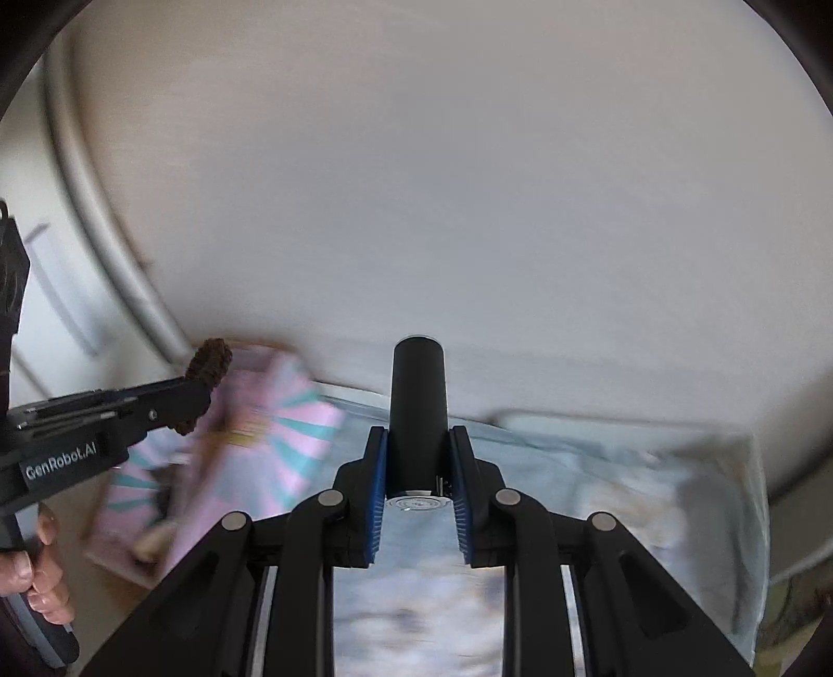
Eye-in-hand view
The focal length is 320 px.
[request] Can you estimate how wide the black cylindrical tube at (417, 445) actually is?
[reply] 0.9 in
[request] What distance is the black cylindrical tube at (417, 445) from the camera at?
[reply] 4.3 in
